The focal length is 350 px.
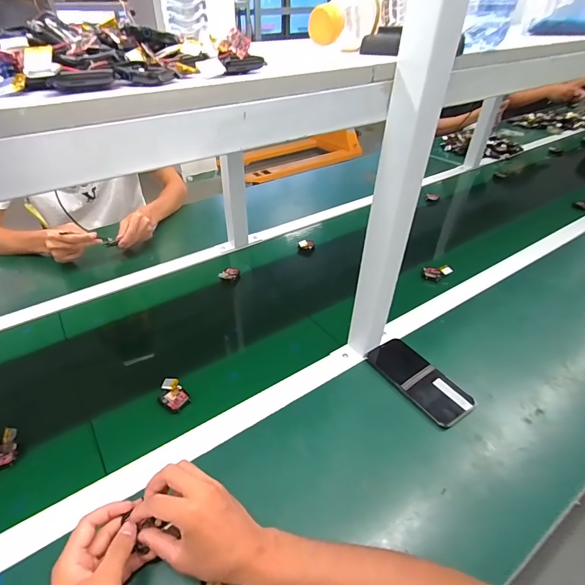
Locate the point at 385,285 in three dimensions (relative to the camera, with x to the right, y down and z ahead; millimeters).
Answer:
(130, -10, 519)

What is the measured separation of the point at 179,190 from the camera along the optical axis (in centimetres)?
102.2

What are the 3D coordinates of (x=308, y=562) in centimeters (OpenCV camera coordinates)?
(1.3, 25.0, 32.4)

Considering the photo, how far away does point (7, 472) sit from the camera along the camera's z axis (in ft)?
1.389

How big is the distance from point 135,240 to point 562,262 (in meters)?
0.930

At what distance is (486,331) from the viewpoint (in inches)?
25.37

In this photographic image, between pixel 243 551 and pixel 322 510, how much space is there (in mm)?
125

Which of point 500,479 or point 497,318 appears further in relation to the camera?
point 497,318

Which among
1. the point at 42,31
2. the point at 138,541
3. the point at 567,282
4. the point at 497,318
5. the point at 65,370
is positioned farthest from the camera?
the point at 567,282

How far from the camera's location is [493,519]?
44.6 cm

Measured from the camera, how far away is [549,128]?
1.497m

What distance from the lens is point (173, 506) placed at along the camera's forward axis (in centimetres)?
32.6

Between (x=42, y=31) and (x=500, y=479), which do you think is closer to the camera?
(x=42, y=31)

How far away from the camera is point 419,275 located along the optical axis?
0.785m

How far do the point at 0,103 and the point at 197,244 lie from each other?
0.679m

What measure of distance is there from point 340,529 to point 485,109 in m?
1.227

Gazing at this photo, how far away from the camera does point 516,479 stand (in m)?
0.468

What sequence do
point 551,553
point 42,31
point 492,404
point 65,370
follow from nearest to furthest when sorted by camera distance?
point 42,31, point 492,404, point 65,370, point 551,553

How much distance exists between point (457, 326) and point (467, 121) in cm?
120.3

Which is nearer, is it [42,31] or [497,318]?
[42,31]

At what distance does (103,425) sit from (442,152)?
1.433m

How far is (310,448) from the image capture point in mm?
458

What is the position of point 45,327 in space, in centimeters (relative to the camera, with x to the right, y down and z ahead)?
(-46.4, 6.5, 62.7)
